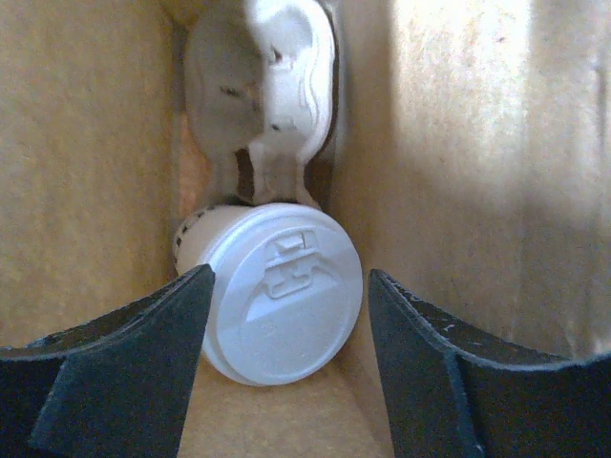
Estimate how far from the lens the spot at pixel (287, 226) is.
Estimated at 15.7 centimetres.
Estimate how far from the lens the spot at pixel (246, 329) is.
Estimated at 15.5 centimetres.
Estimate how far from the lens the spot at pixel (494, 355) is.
Estimated at 6.7 centimetres.
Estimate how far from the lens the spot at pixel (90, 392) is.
Estimated at 6.5 centimetres.
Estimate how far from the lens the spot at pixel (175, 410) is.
Estimated at 10.9 centimetres.
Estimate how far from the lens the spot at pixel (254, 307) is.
Estimated at 15.6 centimetres.
